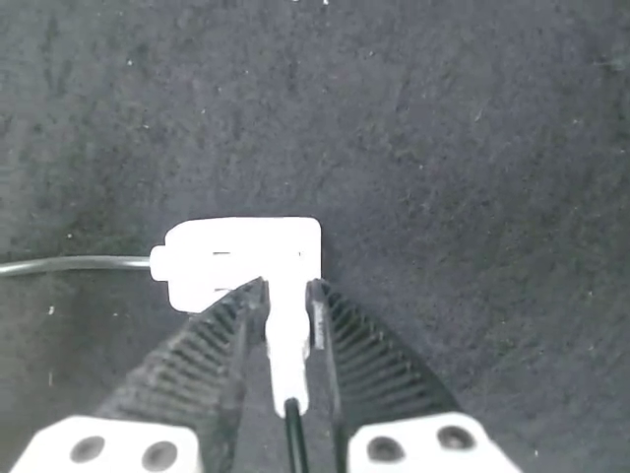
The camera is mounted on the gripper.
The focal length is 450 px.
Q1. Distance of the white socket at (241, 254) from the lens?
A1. 0.130 meters.

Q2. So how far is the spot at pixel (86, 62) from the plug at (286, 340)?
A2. 0.099 meters.

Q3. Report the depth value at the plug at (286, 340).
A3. 0.115 meters.

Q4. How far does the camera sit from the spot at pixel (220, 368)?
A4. 0.091 meters.

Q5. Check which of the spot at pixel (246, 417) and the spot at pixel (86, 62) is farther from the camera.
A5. The spot at pixel (246, 417).

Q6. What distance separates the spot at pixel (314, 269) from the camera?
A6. 0.130 meters.

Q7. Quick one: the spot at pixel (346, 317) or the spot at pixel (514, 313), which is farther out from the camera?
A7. The spot at pixel (514, 313).

